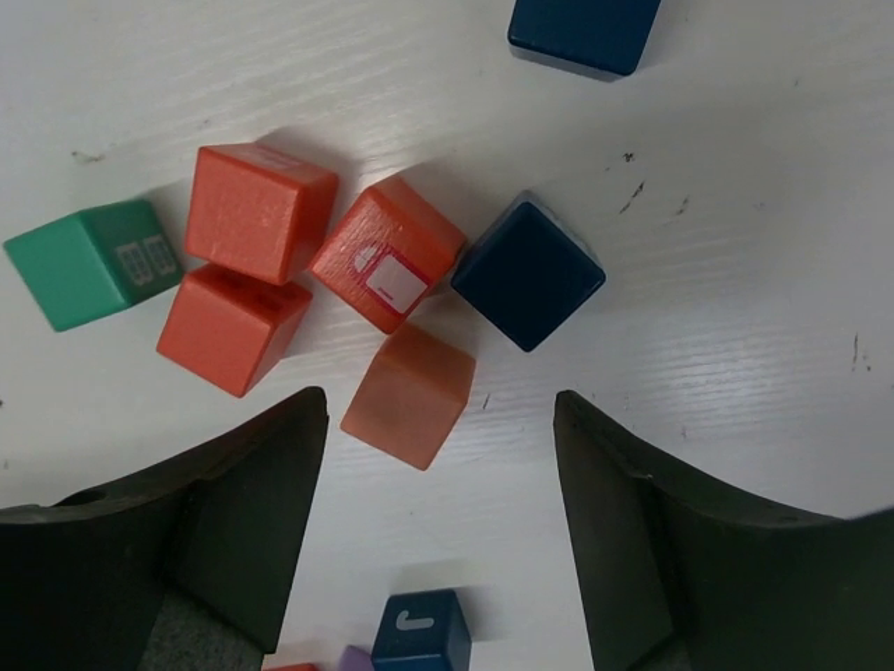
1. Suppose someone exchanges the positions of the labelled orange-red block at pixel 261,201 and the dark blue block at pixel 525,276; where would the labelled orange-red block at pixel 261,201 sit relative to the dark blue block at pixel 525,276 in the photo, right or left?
right
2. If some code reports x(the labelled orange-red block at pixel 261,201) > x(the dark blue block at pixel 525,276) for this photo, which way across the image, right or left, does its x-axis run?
left
